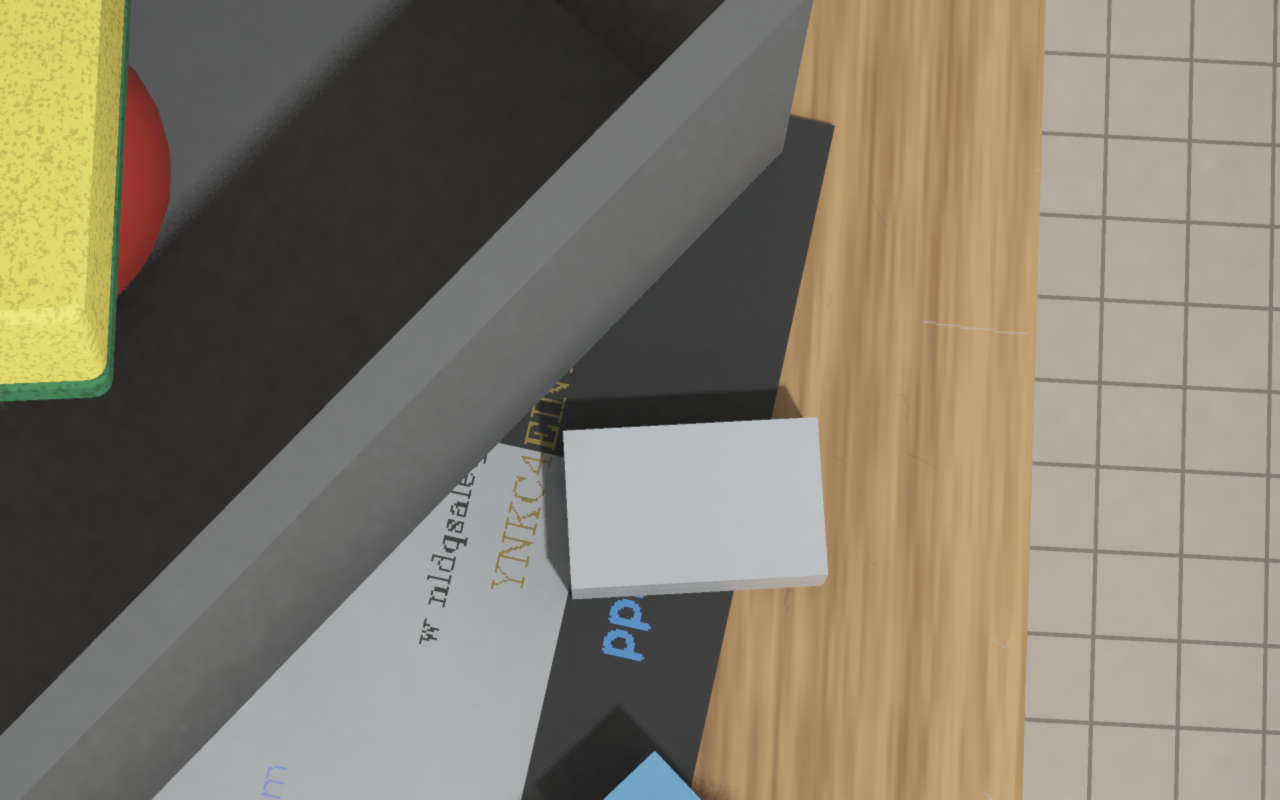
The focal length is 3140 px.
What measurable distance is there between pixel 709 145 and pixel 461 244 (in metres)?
0.093

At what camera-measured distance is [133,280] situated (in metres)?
0.704

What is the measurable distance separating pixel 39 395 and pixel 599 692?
15.5 cm

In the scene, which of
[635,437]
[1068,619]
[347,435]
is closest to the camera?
[347,435]

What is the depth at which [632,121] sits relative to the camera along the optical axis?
0.590m

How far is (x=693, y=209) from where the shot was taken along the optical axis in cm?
67.5

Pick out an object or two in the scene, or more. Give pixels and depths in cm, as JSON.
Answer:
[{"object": "block", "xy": [695, 508], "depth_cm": 67.9}]

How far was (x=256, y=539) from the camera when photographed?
57.5 cm

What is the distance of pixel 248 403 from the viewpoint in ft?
2.292

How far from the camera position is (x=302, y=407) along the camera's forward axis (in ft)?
2.292

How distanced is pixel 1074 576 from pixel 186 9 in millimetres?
848

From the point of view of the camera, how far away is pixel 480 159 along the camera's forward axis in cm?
70.9

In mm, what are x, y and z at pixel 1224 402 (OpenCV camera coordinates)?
(280, 1, 1502)

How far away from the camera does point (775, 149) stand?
2.308ft

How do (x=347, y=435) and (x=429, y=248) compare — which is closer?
(x=347, y=435)

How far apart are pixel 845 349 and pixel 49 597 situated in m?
0.185

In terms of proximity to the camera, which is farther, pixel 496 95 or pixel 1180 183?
pixel 1180 183

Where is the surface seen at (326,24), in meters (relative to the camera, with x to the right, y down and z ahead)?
(-0.071, -0.085, 0.715)
